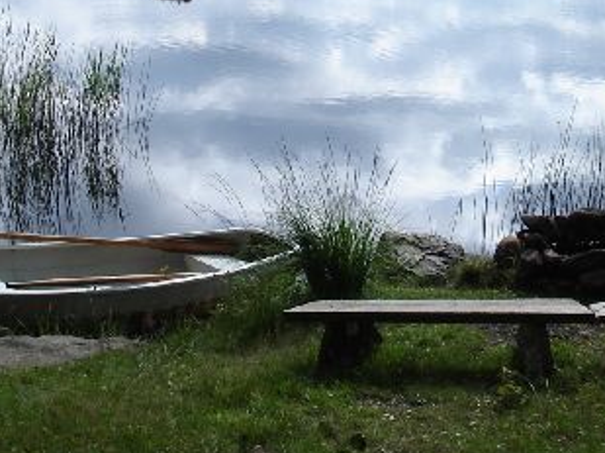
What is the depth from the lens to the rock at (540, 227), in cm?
974.2
